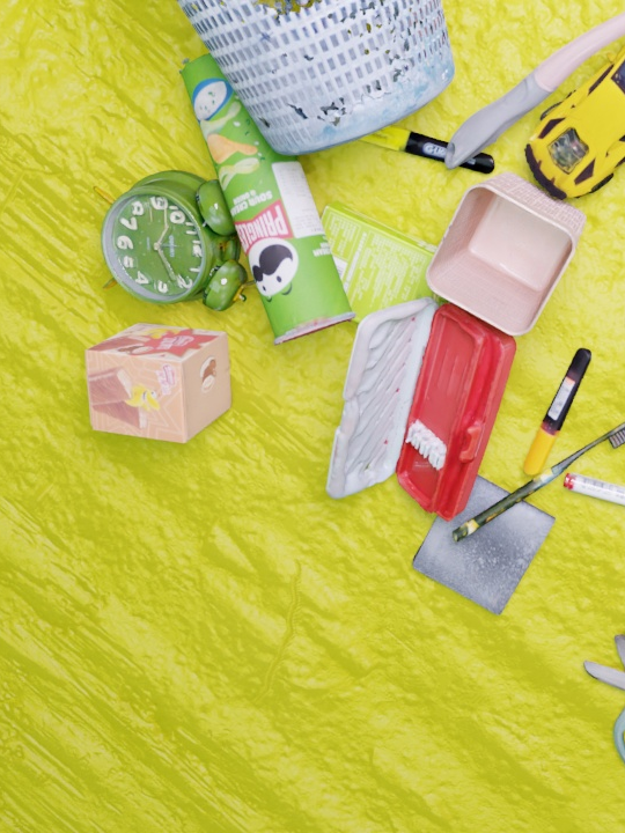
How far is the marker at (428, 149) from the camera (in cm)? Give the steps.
Opposite edges: (367, 135), (494, 168)
Real size across the view ≈ 10.7 cm
Apparent size = sqrt((494 - 367)^2 + (168 - 135)^2) = 131 px
Focal length ≈ 1060 px
Depth = focal length * real size / apparent size = 1060 * 10.7 / 131 = 86.6 cm
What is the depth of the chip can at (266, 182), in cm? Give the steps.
Opposite edges: (207, 55), (305, 335)
Real size across the view ≈ 24.0 cm
Apparent size = sqrt((305 - 207)^2 + (335 - 55)^2) = 297 px
Depth = focal length * real size / apparent size = 1060 * 24.0 / 297 = 85.7 cm
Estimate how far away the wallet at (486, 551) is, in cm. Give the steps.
Opposite edges: (508, 492), (453, 591)
Real size across the view ≈ 10.3 cm
Apparent size = sqrt((508 - 453)^2 + (591 - 492)^2) = 113 px
Depth = focal length * real size / apparent size = 1060 * 10.3 / 113 = 96.6 cm
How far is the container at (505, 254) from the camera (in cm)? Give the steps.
Opposite edges: (537, 188), (468, 313)
Real size across the view ≈ 11.0 cm
Apparent size = sqrt((537 - 468)^2 + (313 - 188)^2) = 143 px
Depth = focal length * real size / apparent size = 1060 * 11.0 / 143 = 81.5 cm
